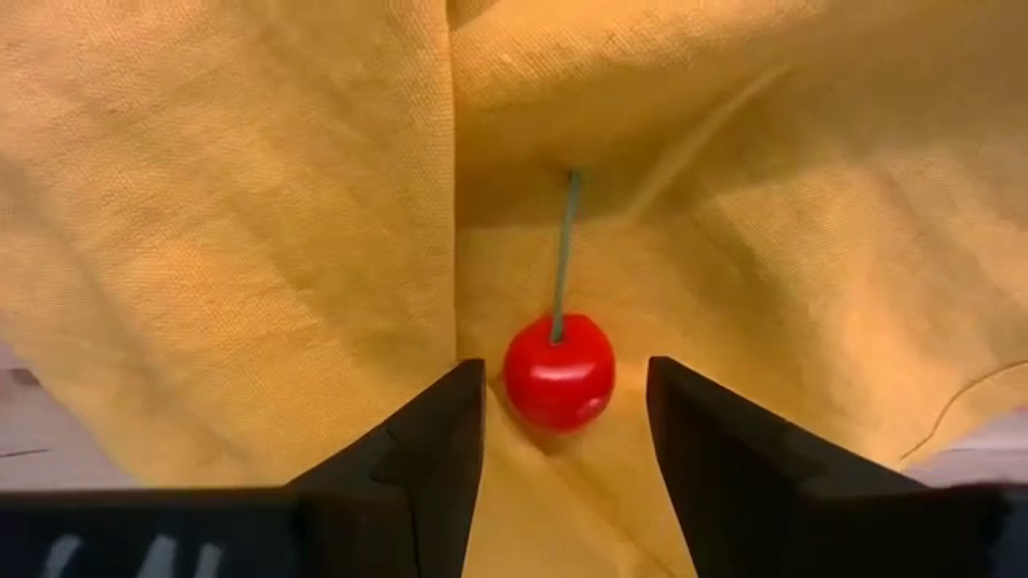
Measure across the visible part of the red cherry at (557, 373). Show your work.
Physical span ~ 2.3 cm
Edge pixels: (503, 373), (614, 373)
Apparent span = 614 - 503 = 111 px
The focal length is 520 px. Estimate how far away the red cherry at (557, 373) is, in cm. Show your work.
Depth = focal length * physical span / apparent span = 520 * 2.3 / 111 = 10.8 cm
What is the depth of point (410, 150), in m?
0.08
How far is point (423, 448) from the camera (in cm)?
6.7
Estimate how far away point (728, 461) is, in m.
0.07
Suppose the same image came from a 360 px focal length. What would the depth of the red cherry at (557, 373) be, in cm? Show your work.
Depth = focal length * physical span / apparent span = 360 * 2.3 / 111 = 7.5 cm
